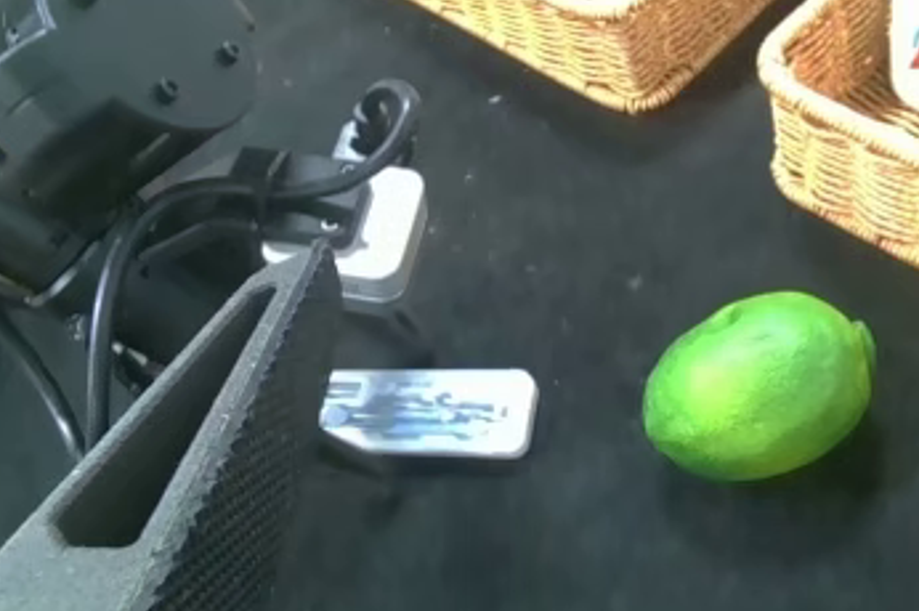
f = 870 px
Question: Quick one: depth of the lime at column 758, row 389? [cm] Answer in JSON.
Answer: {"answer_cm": 28.7}

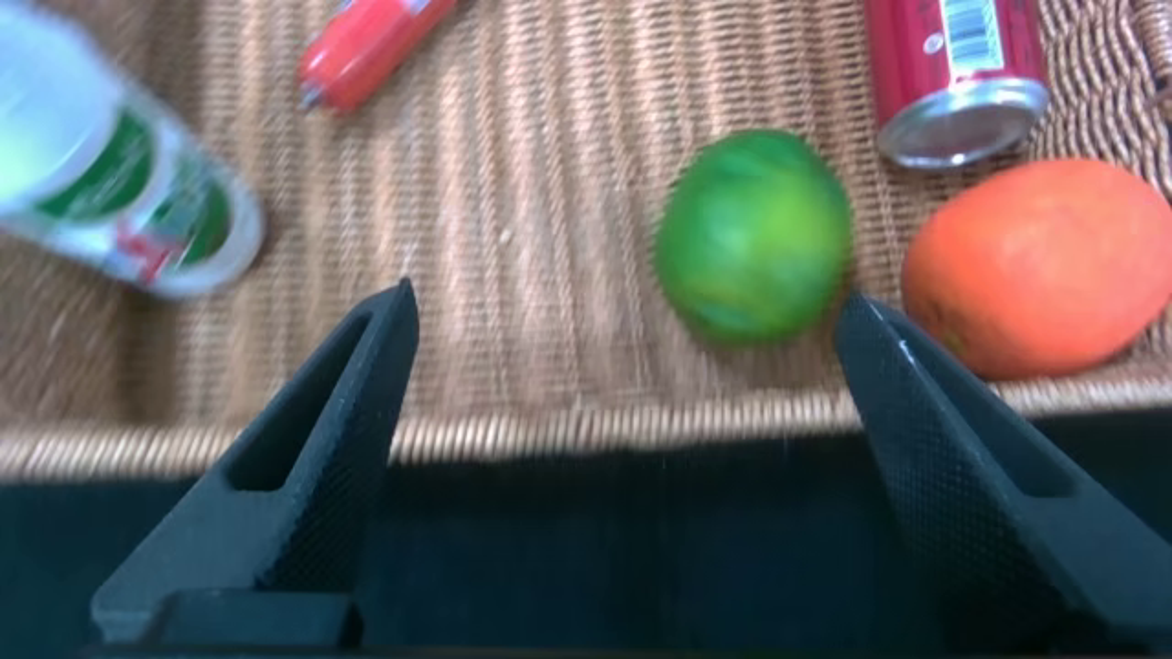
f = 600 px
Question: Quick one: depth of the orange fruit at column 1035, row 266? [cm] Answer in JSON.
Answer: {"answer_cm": 18.0}

